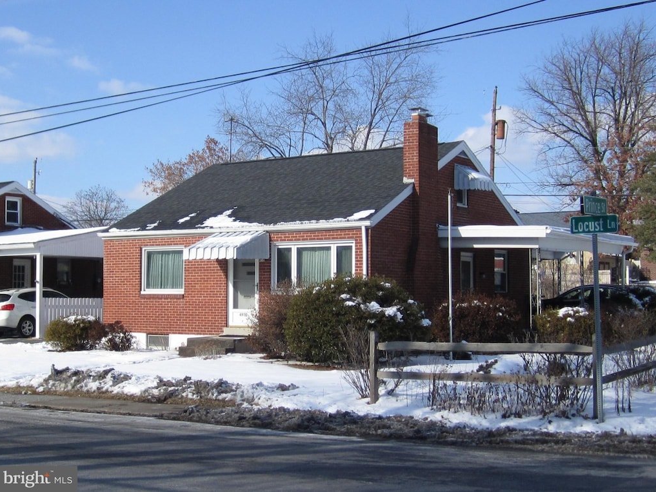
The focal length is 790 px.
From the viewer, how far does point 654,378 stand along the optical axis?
40.0 ft

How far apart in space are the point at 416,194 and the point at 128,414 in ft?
34.3

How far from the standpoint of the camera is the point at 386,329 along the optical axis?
49.8 ft

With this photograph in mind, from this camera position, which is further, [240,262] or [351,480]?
[240,262]

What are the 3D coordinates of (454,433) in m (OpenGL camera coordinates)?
(1.60, -2.38, -9.97)

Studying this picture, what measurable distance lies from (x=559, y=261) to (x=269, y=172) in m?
10.8

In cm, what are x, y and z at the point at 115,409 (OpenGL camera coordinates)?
(-331, -255, -1225)

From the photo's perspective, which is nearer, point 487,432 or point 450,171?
point 487,432

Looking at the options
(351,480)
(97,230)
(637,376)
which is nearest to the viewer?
(351,480)

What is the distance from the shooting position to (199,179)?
25.5 meters

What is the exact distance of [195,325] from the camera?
2076cm

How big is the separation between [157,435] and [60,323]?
35.9 feet

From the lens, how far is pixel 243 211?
21171mm

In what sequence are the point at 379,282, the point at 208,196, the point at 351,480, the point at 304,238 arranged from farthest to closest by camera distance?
1. the point at 208,196
2. the point at 304,238
3. the point at 379,282
4. the point at 351,480

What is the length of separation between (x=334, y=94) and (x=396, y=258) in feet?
82.7

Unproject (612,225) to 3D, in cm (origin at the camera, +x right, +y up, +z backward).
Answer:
(363, 26, -1005)

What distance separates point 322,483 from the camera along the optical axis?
735 centimetres

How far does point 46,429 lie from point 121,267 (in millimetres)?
12159

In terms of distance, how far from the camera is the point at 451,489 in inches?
281

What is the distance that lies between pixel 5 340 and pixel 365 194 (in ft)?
39.8

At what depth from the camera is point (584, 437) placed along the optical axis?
952cm

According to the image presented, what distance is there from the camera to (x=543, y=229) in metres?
18.9

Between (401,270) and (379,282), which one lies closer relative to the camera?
(379,282)
